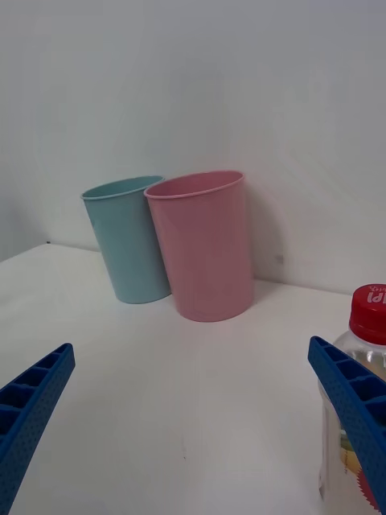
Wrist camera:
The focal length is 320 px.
Prompt: Toward the pink bin at (203,235) in the image: is the bottle moved up or down?
Response: up

Prompt: The tall round light blue bin at (124,228) is fixed in place; which horizontal direction should the bottle be shifted to reach it?
Response: left

Prompt: with the tall round light blue bin at (124,228) as reference, is the bottle up or down in the image
Response: down

Prompt: Would carrying the tall round light blue bin at (124,228) to the bottle move it farther from the camera or closer to the camera?
Response: closer

Prompt: The pink bin at (203,235): which way does the tall round light blue bin at (124,228) have to move to get there, right or left?
Response: right

Prompt: Quick check: is the pink bin at (203,235) too wide for fingers that open to 0.09 m?
Response: yes

Prompt: Relative to the camera, is the bottle closer or farther than the pink bin at (203,235)?
Response: closer

